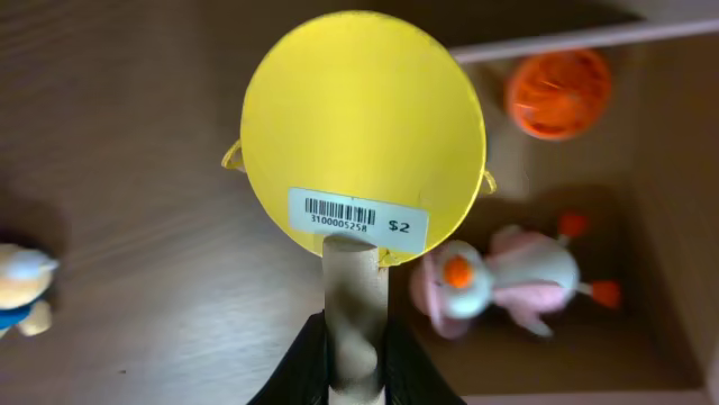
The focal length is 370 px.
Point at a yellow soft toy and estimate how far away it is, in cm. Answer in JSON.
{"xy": [28, 266], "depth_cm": 27.5}
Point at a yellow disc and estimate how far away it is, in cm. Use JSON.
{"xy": [363, 127], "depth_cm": 6.9}
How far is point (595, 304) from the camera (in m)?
0.24
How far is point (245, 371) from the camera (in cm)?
34.0
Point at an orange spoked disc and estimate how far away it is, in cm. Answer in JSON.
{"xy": [560, 84], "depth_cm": 20.0}
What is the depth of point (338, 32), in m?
0.06
